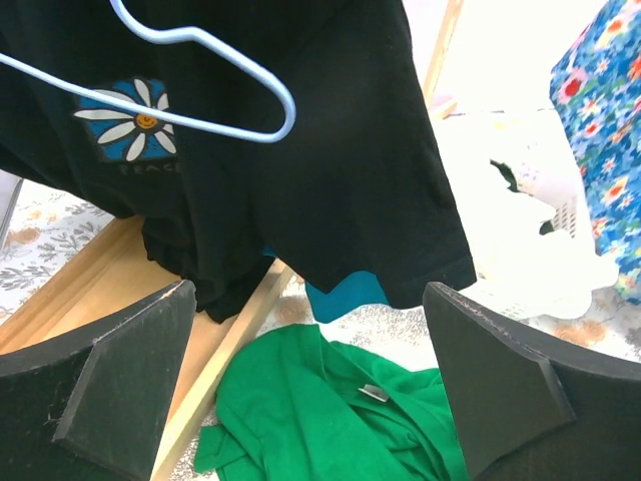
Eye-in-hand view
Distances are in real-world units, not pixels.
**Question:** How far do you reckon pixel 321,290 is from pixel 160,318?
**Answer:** 9.7 inches.

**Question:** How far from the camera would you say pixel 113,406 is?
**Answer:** 3.6 inches.

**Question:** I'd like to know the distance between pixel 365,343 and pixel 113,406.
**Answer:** 16.7 inches.

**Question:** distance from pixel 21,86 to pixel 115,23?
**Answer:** 4.0 inches.

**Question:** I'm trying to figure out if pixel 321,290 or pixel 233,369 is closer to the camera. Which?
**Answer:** Pixel 321,290.

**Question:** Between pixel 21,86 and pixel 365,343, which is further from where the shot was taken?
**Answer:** Pixel 365,343.

